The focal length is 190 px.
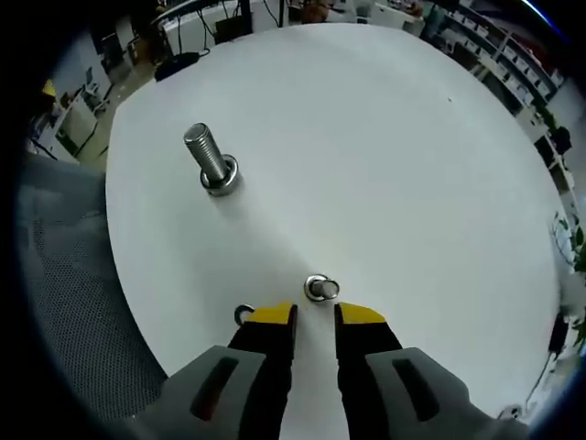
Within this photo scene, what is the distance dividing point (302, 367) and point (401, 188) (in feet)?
0.607

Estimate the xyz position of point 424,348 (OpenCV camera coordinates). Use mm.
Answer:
(109, 119, 124)

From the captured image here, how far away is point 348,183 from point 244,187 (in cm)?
9.5

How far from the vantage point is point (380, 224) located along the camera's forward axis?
16.2 cm

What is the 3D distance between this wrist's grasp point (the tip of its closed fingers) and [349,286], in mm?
27

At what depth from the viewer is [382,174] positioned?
180 millimetres

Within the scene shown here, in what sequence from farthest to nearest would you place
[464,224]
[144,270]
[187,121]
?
[187,121] > [464,224] > [144,270]

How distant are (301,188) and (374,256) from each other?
0.086 meters

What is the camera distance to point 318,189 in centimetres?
17.0

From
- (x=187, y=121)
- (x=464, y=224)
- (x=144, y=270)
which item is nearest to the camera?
(x=144, y=270)

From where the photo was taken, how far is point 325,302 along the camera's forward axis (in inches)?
5.42

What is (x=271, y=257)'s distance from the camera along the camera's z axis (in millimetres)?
148

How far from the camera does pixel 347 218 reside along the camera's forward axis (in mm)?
162

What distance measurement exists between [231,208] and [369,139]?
0.527ft

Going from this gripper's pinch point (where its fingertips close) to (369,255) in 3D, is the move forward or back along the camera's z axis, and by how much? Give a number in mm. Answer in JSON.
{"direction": "forward", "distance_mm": 25}

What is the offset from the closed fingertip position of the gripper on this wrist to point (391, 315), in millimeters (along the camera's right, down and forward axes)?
(59, 24, 8)

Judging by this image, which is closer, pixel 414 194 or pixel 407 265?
pixel 407 265

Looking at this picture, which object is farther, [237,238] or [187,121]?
[187,121]

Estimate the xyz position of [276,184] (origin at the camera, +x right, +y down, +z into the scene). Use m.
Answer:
(-0.027, -0.031, 0.169)

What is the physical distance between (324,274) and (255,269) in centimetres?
5.4

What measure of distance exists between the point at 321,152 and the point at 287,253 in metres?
0.103

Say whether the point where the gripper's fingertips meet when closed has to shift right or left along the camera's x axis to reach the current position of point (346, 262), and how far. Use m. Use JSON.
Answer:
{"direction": "right", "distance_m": 0.021}

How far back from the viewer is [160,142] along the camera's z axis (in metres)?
0.184

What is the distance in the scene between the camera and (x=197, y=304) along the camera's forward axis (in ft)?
0.425

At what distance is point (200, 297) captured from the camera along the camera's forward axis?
132 mm

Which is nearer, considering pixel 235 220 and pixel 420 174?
pixel 235 220

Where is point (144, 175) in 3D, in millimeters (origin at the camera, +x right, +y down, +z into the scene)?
(-194, -52, 167)
